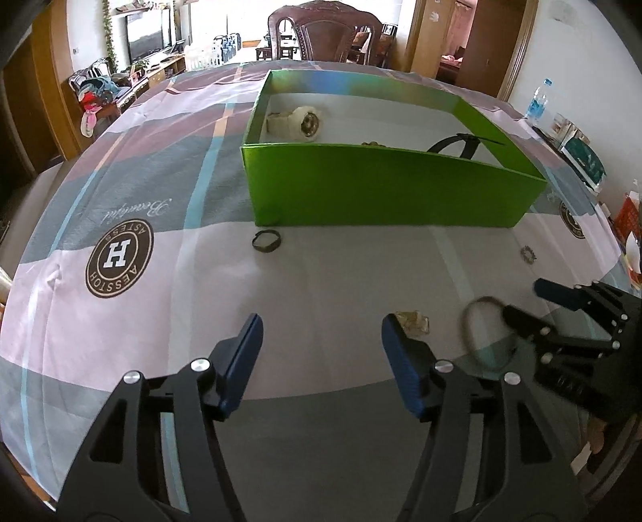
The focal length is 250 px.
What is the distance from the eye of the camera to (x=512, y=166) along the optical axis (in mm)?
205

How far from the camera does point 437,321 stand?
15.5 centimetres

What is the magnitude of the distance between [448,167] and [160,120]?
0.427 metres

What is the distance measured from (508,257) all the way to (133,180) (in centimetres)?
41.5

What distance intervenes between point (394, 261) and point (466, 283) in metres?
0.066

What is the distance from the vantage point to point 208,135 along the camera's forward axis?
0.269m

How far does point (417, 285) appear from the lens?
0.171m

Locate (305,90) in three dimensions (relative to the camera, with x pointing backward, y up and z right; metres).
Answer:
(-0.266, 0.211, -0.020)

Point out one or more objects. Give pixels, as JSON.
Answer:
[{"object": "silver bangle", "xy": [481, 333]}, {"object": "water bottle", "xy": [538, 102]}, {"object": "wooden chair", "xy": [325, 31]}, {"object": "small beaded ring", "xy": [528, 253]}, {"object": "dark ring", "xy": [266, 240]}, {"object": "black watch", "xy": [461, 143]}]

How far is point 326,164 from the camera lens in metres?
0.143

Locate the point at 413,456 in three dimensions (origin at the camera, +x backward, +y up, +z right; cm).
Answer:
(-10.2, -12.0, 5.5)

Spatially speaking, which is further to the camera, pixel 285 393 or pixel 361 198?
pixel 361 198

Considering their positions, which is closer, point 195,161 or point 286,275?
point 286,275

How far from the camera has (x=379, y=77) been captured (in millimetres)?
255

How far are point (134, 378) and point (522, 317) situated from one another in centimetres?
22.6

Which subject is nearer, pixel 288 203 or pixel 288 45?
pixel 288 203

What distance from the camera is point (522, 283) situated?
179 millimetres

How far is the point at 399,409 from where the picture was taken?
0.396 ft
